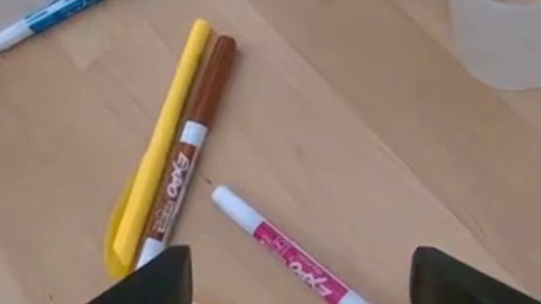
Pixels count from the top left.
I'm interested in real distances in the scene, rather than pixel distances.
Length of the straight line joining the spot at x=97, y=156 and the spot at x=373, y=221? My estimate is 149 mm.
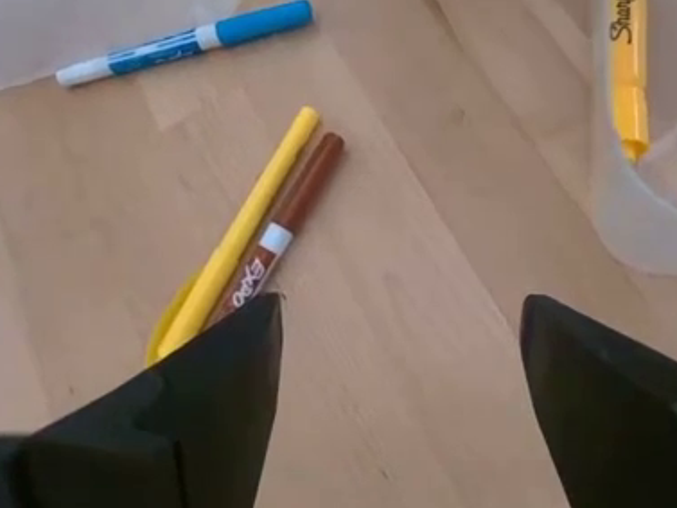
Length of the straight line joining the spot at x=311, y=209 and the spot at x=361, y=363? My estimate is 69 mm.
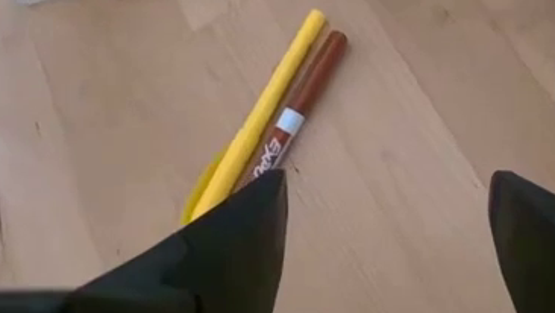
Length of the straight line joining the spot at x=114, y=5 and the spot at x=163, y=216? My estimate is 138 mm.
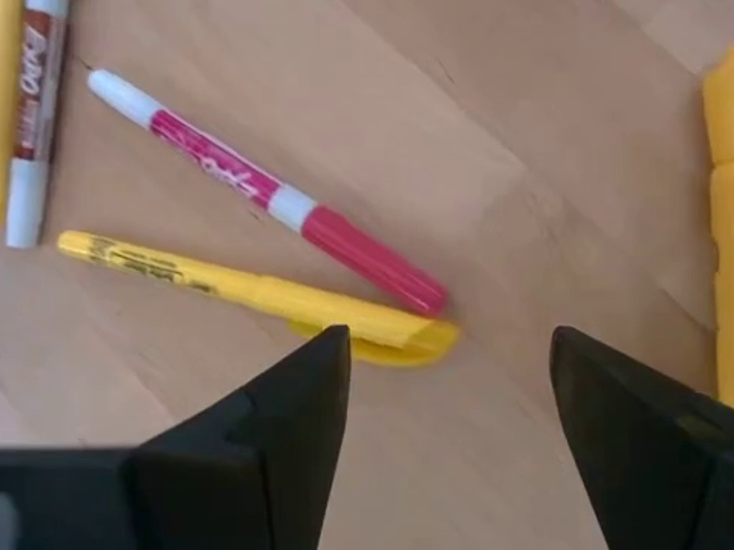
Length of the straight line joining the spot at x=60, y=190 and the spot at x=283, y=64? My estimate is 93 mm.
